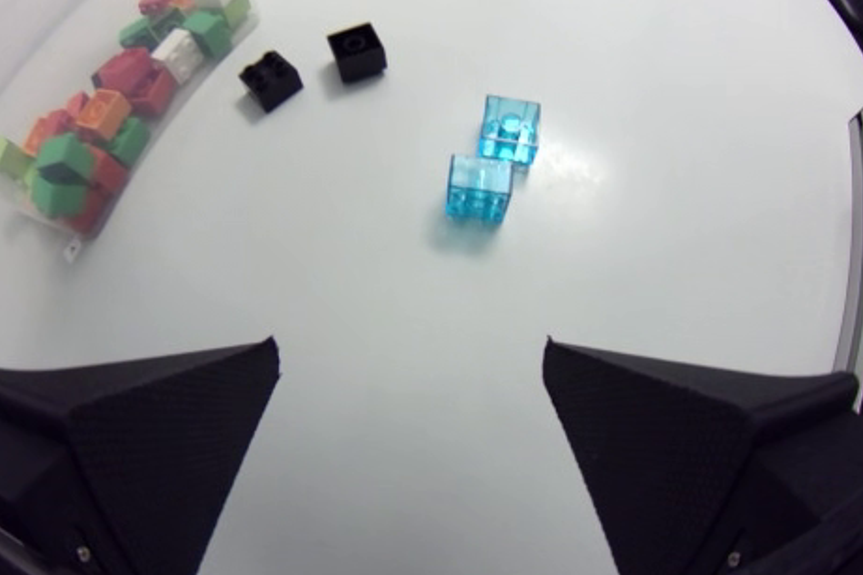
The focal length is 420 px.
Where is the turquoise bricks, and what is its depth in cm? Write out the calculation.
Pixel: (478, 193)
Endpoints: (449, 186), (510, 194)
Apparent size = √((510 − 449)² + (194 − 186)²) = 62 px
Actual size ≈ 3.0 cm
Distance from the camera = focal length × actual size / apparent size = 420 × 3.0 / 62 = 20.3 cm
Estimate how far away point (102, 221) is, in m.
0.243
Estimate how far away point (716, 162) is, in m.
0.231
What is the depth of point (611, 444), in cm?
7.1
